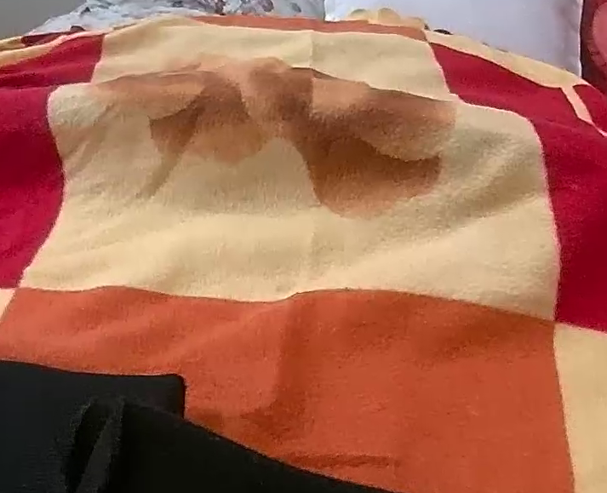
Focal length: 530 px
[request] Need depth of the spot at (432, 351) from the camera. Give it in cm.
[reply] About 19.8 centimetres
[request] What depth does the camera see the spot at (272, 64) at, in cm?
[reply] About 34.5 centimetres
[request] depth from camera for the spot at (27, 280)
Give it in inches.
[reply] About 8.9 inches
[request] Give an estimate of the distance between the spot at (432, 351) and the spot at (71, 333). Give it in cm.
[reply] About 14.6 centimetres
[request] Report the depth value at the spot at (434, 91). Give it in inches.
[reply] About 13.8 inches
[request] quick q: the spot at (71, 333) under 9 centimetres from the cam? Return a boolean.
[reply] False
